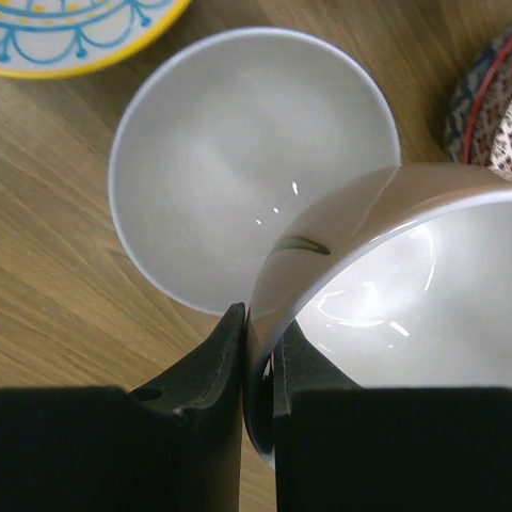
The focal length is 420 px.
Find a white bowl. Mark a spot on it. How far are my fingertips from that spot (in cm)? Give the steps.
Where the fingertips would meet: pixel (260, 313), depth: about 14.9 cm
White bowl: pixel (257, 120), depth: about 20.1 cm
Ahead = object depth - fingertip depth = 20.1 - 14.9 = 5.2 cm
Right of the fingertips: about -0.4 cm
Down from the fingertips: about -8.6 cm
Distance = sqrt(ahead^2 + right^2 + down^2) = sqrt(5.2^2 + (-0.4)^2 + (-8.6)^2) = 10.1 cm
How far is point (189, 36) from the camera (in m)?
0.190
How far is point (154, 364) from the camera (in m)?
0.272
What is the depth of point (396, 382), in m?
0.168
